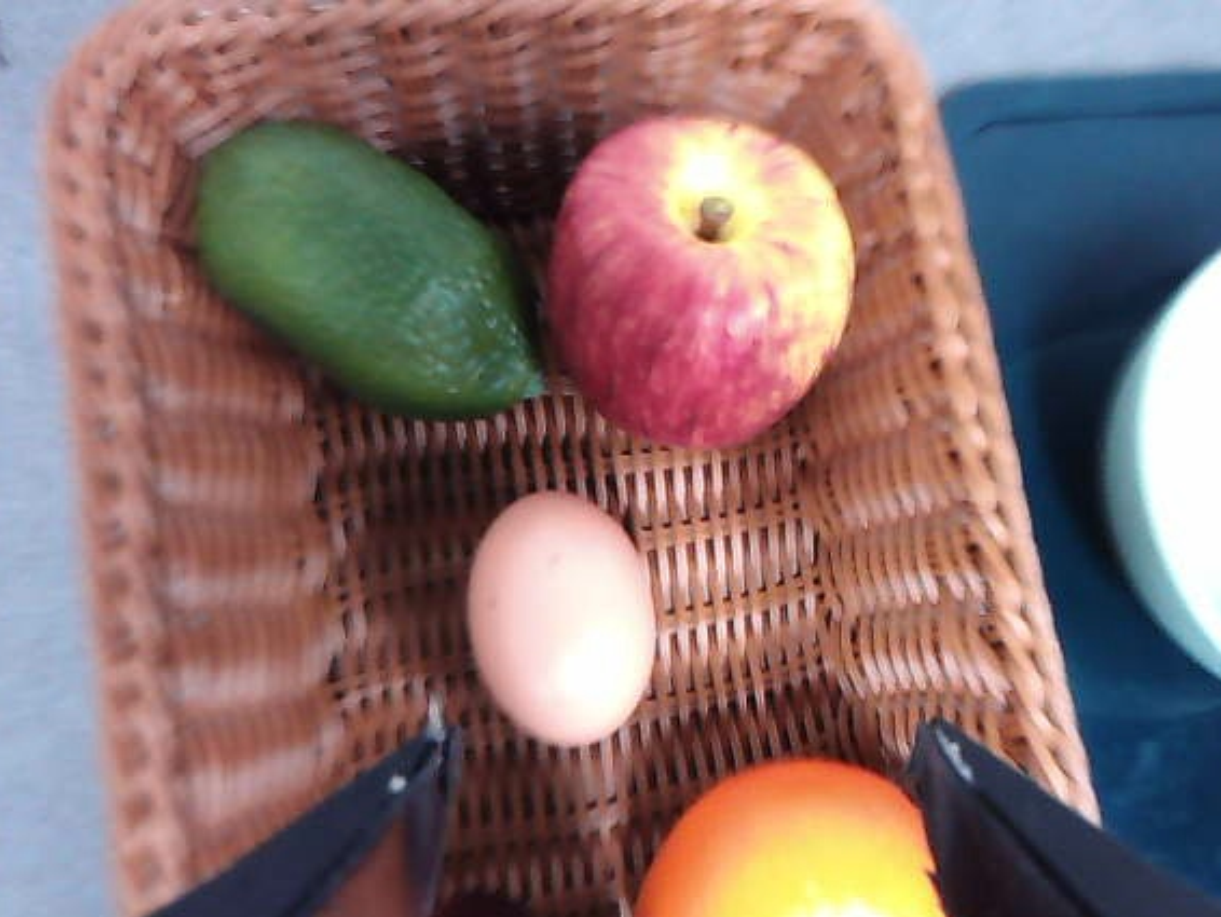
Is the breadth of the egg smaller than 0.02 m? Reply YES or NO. NO
